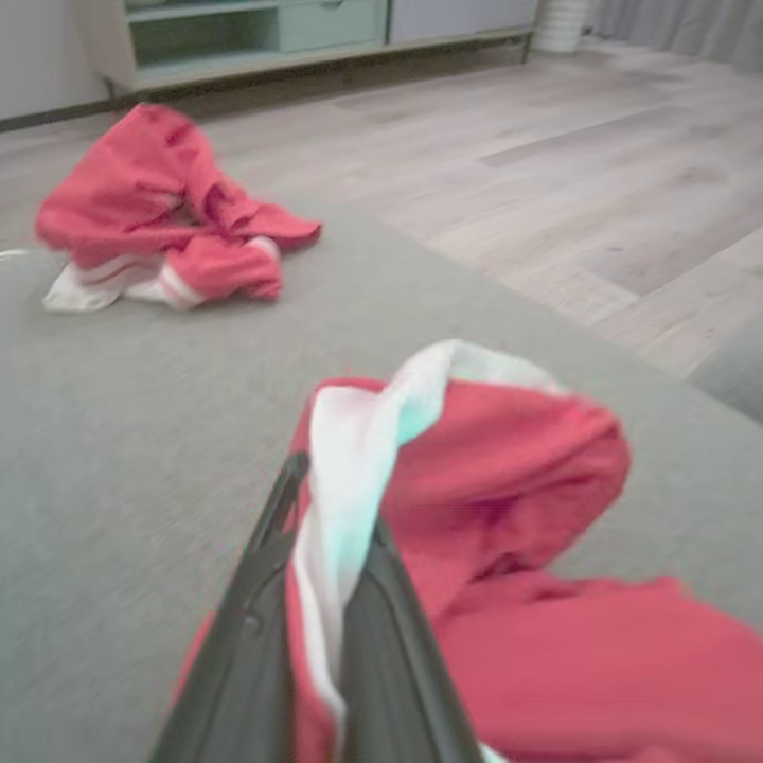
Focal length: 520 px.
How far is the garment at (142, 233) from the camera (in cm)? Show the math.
Real size ≈ 12.8 cm
Endpoints: (70, 175), (222, 297)
Apparent size = √((222 − 70)² + (297 − 175)²) = 195 px
Depth = focal length × real size ÷ apparent size = 520 × 12.8 ÷ 195 = 34.1 cm
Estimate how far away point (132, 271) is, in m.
0.36
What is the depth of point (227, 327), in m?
0.33
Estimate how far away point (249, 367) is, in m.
0.30
